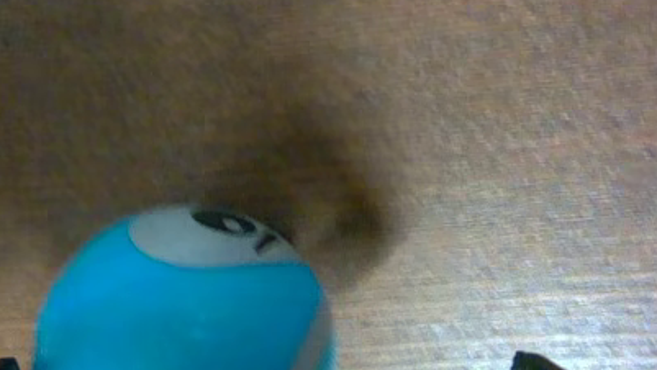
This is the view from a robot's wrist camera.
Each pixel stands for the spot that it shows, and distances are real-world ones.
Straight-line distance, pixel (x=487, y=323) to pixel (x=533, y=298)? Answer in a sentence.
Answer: The Euclidean distance from pixel (x=487, y=323) to pixel (x=533, y=298) measures 1.2 cm.
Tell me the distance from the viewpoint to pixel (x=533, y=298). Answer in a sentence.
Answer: From the lens, pixel (x=533, y=298) is about 13.8 cm away.
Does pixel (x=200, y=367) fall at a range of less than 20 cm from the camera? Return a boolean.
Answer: true
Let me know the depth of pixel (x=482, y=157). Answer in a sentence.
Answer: Relative to the camera, pixel (x=482, y=157) sits at a depth of 13.5 cm.
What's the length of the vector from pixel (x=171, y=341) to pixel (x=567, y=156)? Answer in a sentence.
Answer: As the crow flies, pixel (x=171, y=341) to pixel (x=567, y=156) is 10.2 cm.
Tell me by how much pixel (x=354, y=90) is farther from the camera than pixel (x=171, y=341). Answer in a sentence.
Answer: Pixel (x=354, y=90) is farther from the camera than pixel (x=171, y=341) by 4.9 cm.
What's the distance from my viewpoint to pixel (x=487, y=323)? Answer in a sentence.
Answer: The camera is separated from pixel (x=487, y=323) by 13.8 cm.
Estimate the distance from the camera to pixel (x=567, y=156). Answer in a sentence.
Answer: The scene depth at pixel (x=567, y=156) is 13.6 cm.
